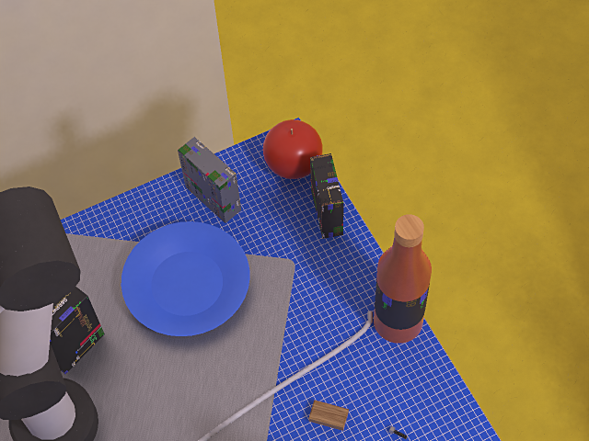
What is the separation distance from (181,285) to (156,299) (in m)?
0.04

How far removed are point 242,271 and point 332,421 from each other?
0.22 metres

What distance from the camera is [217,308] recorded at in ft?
4.42

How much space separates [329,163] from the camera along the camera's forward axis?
1363 mm

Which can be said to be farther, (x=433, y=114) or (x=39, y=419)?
(x=433, y=114)

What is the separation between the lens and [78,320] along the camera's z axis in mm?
1268

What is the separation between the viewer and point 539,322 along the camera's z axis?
199.7cm

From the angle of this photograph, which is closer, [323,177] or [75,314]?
[75,314]

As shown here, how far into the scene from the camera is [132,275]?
53.84 inches

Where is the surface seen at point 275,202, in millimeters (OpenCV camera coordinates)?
(-24, -23, 1433)

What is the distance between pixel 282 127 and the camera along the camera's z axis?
4.624 ft

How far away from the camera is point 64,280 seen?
95.4cm

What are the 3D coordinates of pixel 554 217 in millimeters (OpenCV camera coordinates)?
(496, -6, 2105)

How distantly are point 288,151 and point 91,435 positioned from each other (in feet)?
1.39

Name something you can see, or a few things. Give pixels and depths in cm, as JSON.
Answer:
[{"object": "bottle", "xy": [402, 283], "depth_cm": 120.1}]

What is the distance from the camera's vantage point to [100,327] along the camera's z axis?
1.32 meters

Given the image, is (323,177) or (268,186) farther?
(268,186)

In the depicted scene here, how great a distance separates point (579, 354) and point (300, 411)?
839 mm
